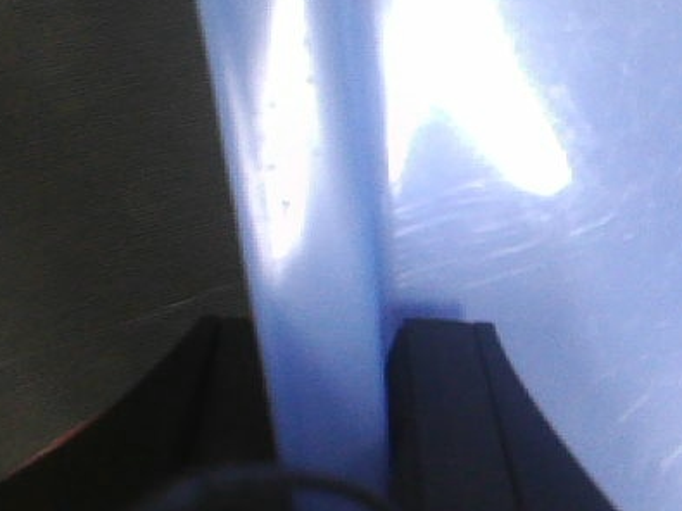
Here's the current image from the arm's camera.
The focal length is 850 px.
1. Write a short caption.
A close-up of a shiny, pale blue object with a raised rim beside a dark surface.
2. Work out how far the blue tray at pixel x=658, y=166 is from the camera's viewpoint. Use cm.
~12.9 centimetres
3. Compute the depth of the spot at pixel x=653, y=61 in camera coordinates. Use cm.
~12.5 centimetres
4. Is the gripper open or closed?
The gripper is open, with its fingers apart.
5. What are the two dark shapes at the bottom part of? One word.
Gripper
